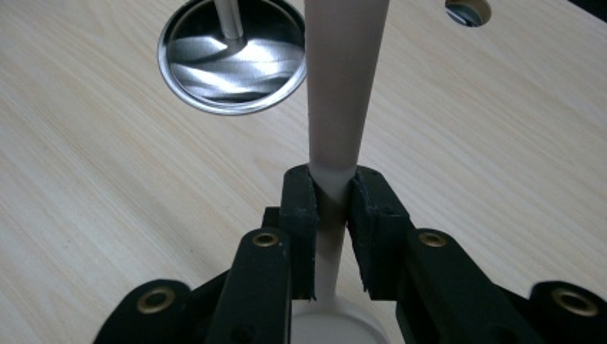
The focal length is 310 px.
**Tell me how far into the scene the spatula handle located at [341, 92] sits, measured from the camera. I need it in centimeters. Roughly is fine.**
7

**Camera distance of the surface at [483, 212] in centimeters? Roughly is fine.**
26

**the depth at the surface at [284, 135] in centimeters? Roughly is fine.**
27

